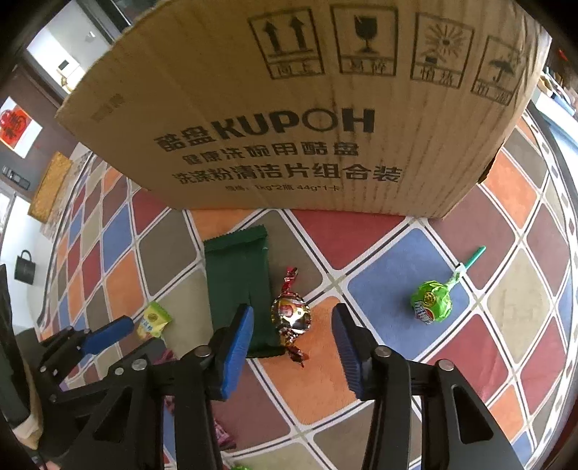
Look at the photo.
**Question:** How far into the scene is point <152, 247>, counting from the camera?
A. 359 mm B. 687 mm C. 188 mm D. 98 mm
**Answer:** C.

**Question:** What depth would a depth sensor at the camera report for point <422, 203>?
A. 114 mm B. 48 mm C. 74 mm
**Answer:** A.

**Question:** Depth estimate for point <258, 328>, please.
A. 34 mm B. 17 mm C. 66 mm D. 129 mm
**Answer:** D.

**Question:** Is point <226, 157> more than 70 mm from where the picture was taken?
A. Yes B. No
**Answer:** A.

**Question:** Point <298, 415> — depth?
A. 565 mm B. 53 mm C. 117 mm D. 257 mm
**Answer:** C.

**Question:** How far away from the viewer does point <310, 314> sit?
A. 211 mm B. 136 mm
**Answer:** B.

**Question:** Let me know the depth of point <416, 301>.
A. 109 mm B. 208 mm
**Answer:** A.

